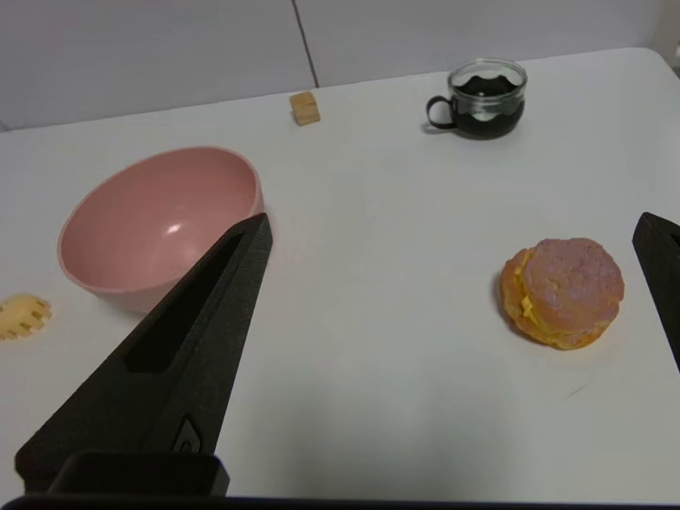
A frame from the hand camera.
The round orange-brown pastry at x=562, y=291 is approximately 0.078 m in width.
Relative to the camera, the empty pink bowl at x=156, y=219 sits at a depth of 0.415 m.
